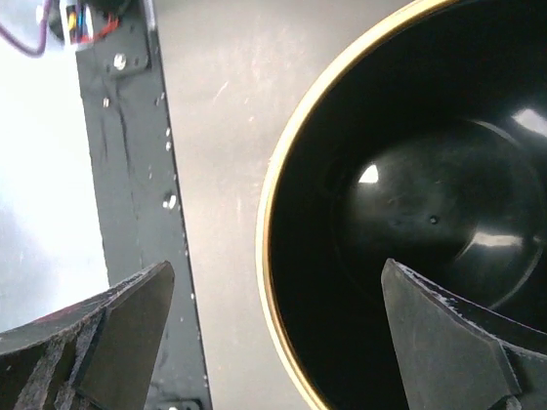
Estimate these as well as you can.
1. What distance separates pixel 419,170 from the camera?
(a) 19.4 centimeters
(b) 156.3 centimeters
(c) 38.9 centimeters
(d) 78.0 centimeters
c
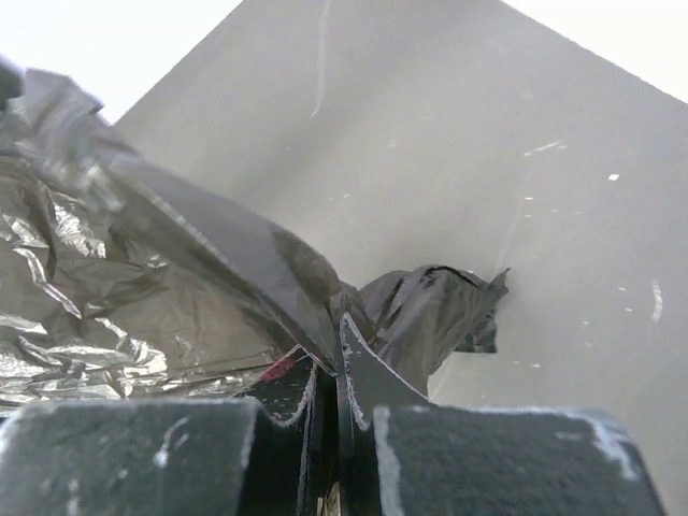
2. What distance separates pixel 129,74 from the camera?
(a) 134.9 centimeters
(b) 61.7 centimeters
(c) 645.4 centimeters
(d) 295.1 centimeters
b
